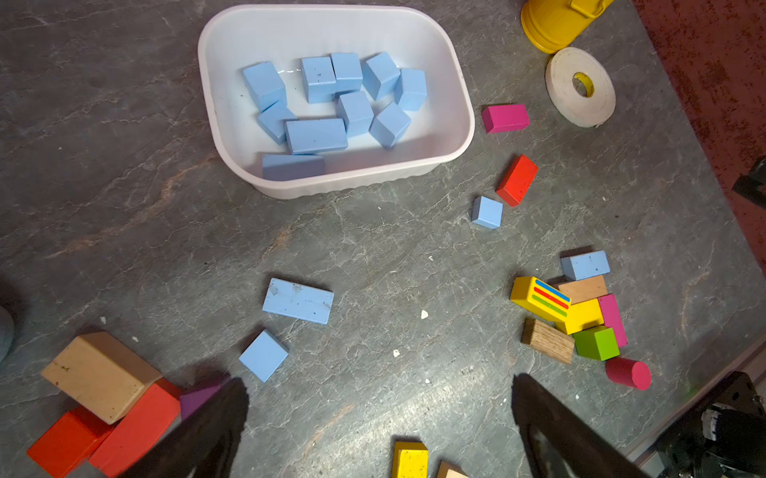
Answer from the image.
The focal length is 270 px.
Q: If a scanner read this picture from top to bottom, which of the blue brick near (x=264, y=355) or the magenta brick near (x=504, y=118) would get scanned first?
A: The magenta brick.
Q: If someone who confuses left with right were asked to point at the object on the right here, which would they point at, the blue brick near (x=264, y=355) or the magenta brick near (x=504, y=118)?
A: The blue brick.
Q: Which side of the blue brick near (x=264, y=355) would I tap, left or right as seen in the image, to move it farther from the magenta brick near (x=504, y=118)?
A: Right.
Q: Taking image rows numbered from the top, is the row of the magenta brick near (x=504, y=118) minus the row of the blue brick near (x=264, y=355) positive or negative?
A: Negative.
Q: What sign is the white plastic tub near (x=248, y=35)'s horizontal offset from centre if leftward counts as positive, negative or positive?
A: Positive.
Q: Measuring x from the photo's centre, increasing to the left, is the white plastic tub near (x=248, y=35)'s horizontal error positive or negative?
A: Positive.
